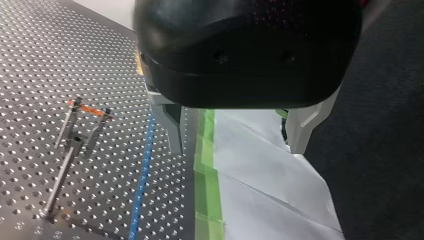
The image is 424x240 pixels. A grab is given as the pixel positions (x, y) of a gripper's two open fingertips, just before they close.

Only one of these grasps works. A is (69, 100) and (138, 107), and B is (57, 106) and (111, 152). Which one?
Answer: B

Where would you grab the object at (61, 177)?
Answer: [[37, 129], [120, 127]]

